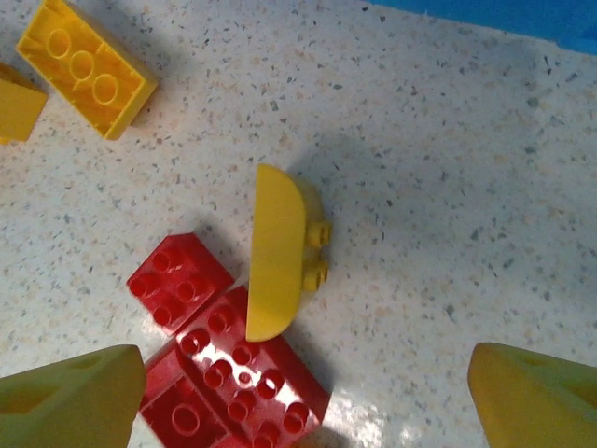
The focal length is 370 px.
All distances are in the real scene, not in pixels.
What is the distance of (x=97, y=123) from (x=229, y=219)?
0.228ft

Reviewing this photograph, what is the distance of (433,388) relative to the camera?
0.483ft

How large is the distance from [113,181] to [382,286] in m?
0.138

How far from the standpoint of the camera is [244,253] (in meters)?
0.164

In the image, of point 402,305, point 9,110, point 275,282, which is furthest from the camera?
point 9,110

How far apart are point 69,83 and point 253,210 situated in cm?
10.0

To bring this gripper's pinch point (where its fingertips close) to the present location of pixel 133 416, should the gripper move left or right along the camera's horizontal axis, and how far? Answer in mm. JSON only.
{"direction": "left", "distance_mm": 42}

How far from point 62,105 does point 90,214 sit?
58 mm

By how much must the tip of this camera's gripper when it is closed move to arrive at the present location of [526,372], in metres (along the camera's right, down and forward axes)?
(0.044, -0.006, -0.021)

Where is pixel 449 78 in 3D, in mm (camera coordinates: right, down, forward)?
(58, -58, 140)

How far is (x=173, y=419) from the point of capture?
0.153 meters

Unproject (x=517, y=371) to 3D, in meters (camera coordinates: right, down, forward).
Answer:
(0.045, 0.030, 0.074)

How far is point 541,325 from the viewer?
137 millimetres

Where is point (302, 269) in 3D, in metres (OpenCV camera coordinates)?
(0.001, 0.014, 0.127)

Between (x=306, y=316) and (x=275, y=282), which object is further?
(x=306, y=316)

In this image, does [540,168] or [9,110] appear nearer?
[540,168]

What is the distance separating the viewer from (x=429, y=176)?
0.144 m

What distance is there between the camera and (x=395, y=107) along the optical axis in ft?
0.478

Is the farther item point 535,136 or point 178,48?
point 178,48

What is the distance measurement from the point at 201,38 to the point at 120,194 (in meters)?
0.083

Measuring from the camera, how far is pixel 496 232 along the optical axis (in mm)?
139

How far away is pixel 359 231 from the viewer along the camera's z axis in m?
0.152

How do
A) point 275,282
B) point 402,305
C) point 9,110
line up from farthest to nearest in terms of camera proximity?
1. point 9,110
2. point 402,305
3. point 275,282

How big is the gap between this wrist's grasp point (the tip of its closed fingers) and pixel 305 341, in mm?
68

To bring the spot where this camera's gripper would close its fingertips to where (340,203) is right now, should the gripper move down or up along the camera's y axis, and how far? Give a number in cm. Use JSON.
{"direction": "up", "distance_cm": 4.5}

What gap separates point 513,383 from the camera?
7.6 centimetres

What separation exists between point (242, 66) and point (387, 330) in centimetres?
13.0
